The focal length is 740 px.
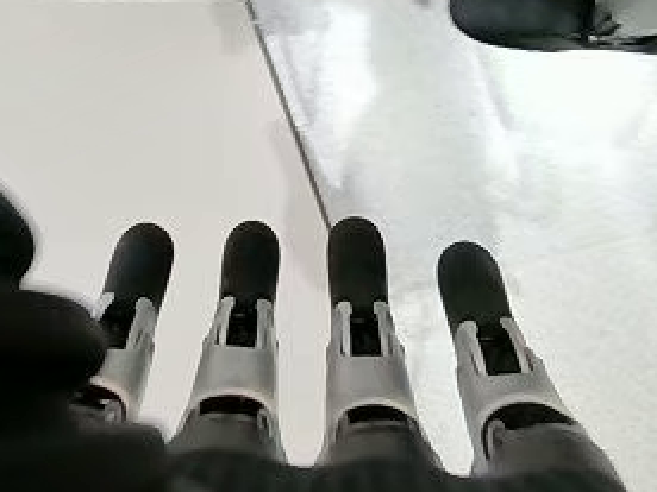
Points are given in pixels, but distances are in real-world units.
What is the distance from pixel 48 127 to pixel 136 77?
9.0 cm

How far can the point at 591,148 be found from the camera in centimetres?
63.3

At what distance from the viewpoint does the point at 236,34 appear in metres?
0.533

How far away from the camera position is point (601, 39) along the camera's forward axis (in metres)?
0.552

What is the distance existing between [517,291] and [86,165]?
0.451 m

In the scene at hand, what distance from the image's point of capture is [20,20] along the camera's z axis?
0.961 ft

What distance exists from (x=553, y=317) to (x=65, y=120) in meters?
0.487

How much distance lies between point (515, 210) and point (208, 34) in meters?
0.314

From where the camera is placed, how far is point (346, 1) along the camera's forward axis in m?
0.620

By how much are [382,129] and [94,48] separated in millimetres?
345

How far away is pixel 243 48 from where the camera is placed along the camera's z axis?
54.2cm

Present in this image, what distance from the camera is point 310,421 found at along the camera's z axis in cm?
48.1

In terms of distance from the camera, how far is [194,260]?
1.282ft

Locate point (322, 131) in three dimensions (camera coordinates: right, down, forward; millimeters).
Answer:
(-5, -100, 654)

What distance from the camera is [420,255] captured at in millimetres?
676

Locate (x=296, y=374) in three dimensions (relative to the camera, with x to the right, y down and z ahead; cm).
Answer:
(-2.1, 7.6, 48.8)

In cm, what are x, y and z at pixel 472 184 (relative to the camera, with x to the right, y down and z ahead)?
(12.3, -5.5, 65.3)
